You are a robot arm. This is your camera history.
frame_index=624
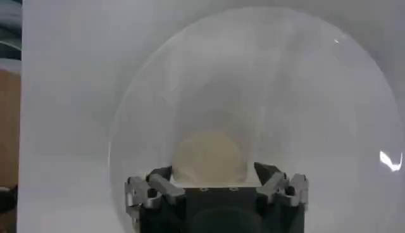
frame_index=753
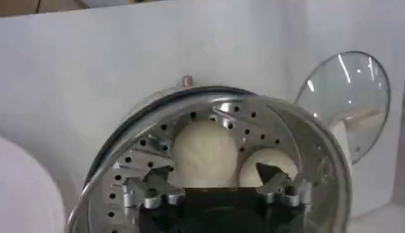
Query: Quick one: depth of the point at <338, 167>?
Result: around 0.223 meters
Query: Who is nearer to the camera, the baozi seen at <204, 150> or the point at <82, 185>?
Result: the baozi seen at <204, 150>
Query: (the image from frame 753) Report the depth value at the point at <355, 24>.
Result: around 0.458 meters
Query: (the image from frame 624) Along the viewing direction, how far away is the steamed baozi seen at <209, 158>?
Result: around 0.208 meters
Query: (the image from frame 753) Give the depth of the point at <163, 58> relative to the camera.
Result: around 0.355 meters
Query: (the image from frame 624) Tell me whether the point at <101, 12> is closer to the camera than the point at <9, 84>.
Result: yes
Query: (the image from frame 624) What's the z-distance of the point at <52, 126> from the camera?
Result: around 0.215 meters
